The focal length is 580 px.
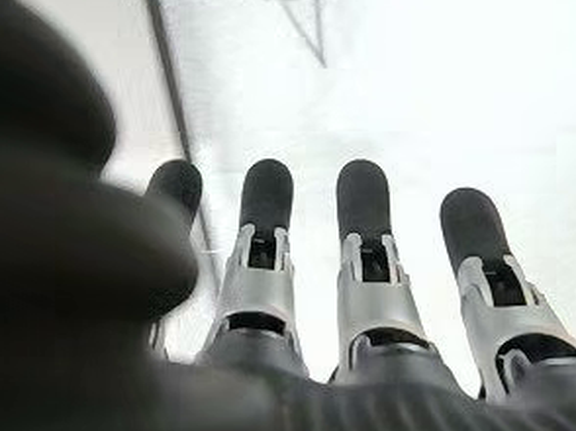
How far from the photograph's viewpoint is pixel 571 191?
1.778 ft

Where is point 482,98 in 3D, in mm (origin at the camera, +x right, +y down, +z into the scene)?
(175, -106, 528)

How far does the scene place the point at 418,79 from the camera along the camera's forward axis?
0.532 meters

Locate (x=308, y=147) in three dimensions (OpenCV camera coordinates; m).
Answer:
(0.020, -0.067, 0.570)

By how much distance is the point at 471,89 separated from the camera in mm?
526

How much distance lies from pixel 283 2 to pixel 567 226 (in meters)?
0.333

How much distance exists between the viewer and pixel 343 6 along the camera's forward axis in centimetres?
52.0

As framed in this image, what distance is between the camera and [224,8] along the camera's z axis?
21.07 inches

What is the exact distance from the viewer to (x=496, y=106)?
1.733 ft

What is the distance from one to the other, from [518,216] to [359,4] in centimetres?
24.6

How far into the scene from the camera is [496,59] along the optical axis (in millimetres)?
514

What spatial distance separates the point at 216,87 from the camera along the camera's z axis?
1.842 ft

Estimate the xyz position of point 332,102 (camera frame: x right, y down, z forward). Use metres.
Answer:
(0.042, -0.108, 0.552)

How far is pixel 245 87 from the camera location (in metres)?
0.558
